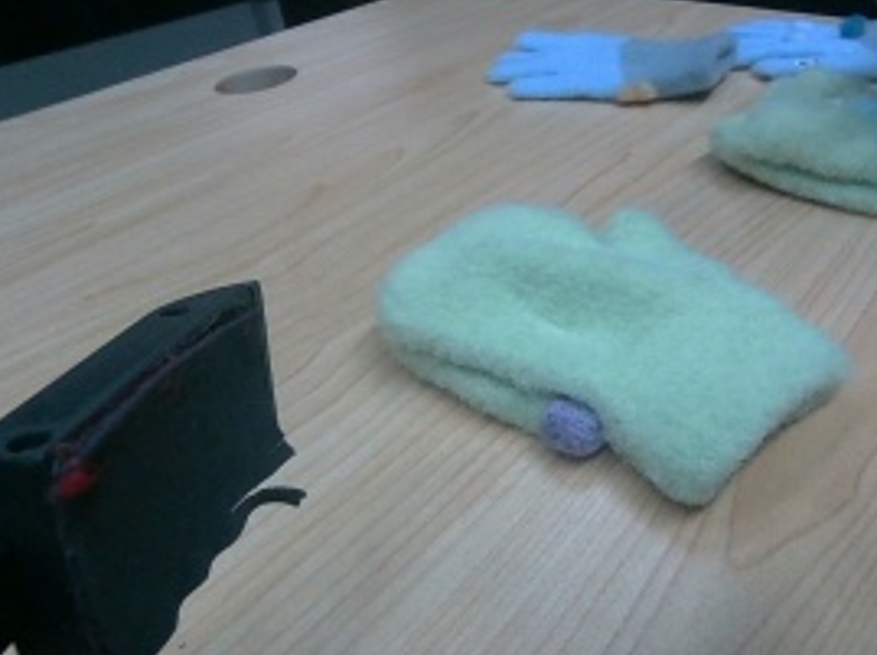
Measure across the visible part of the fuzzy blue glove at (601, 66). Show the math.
Physical size ≈ 12.8 cm
Edges: (494, 65), (728, 69)
Size in the image = sqrt((728 - 494)^2 + (69 - 65)^2) = 234 px
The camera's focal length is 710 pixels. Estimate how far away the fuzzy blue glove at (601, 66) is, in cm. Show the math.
Distance from the camera = focal length * physical size / size in the image = 710 * 12.8 / 234 = 38.8 cm
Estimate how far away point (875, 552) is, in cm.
14.3
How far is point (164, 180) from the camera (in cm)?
32.1
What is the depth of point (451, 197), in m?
0.283
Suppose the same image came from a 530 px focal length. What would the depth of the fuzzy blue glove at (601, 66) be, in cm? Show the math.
Distance from the camera = focal length * physical size / size in the image = 530 * 12.8 / 234 = 29.0 cm
